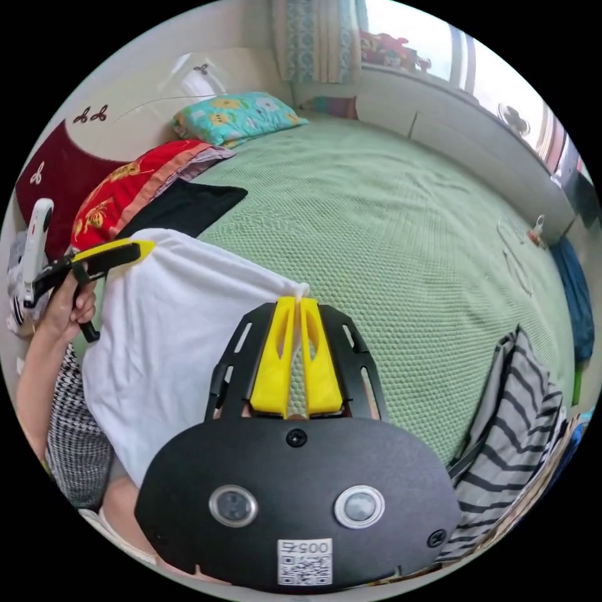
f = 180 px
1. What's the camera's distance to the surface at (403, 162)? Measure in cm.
Roughly 35.9 centimeters.
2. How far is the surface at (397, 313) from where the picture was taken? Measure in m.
Roughly 0.170 meters.
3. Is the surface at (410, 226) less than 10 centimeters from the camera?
Nope.
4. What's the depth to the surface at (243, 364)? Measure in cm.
Roughly 7.2 centimeters.
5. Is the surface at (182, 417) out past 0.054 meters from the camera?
Yep.
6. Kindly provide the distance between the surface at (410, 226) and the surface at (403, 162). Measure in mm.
Roughly 344 millimeters.
